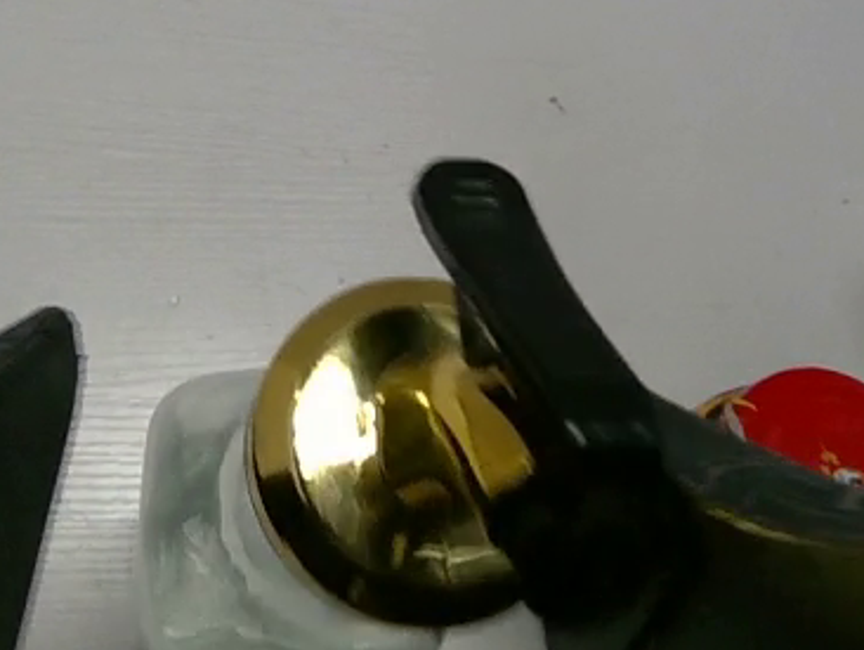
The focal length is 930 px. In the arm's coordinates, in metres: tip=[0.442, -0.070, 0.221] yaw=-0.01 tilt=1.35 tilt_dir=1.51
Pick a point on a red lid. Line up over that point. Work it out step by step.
Red lid: at (822, 419)
Going straight down, the gripper lands at: (184, 529)
Gap right in the picture ~ 0.156 m
Gap up in the picture ~ 0.013 m
Picture right, in the arm's axes = (cos(yaw), sin(yaw)) = (cos(-0.01), sin(-0.01)) = (1.000, -0.010)
Picture up, in the arm's axes = (-sin(yaw), cos(yaw)) = (0.010, 1.000)
Move = gap right * picture right + gap up * picture up = 0.156 * (1.000, -0.010) + 0.013 * (0.010, 1.000) = (0.156, 0.011) m
New position = tip + move = (0.442, -0.070) + (0.156, 0.011) = (0.598, -0.059) m
Length of the move = sqrt(0.156**2 + 0.011**2) = 0.156 m
Lined up before the move (within 0.02 m)? 0.156 >= 0.02, so no
